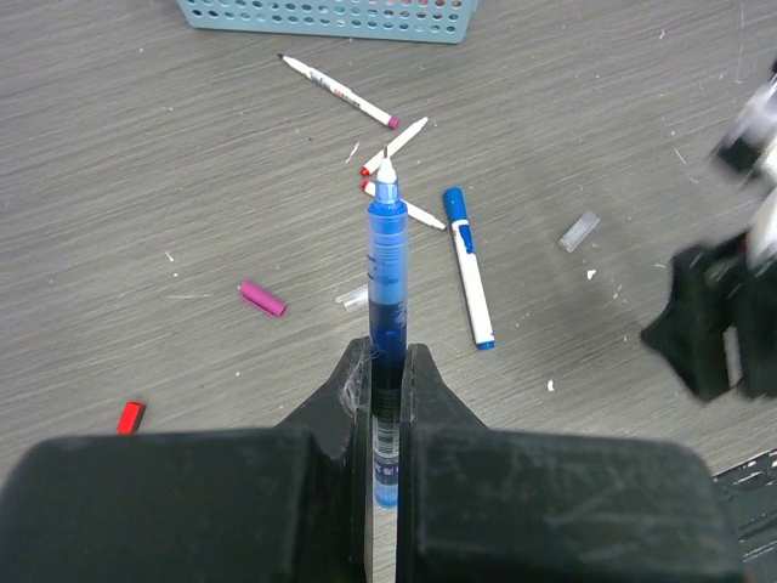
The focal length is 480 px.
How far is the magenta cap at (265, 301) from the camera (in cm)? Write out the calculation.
Physical span ≈ 4.2 cm
Edge pixels: (241, 286), (283, 313)
Span in pixels = √((283 - 241)² + (313 - 286)²) = 50 px
Depth = focal length × physical span / span in pixels = 480 × 4.2 / 50 = 40.3 cm
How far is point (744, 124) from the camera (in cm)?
22.2
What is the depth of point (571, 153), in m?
0.446
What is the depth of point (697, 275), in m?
0.249
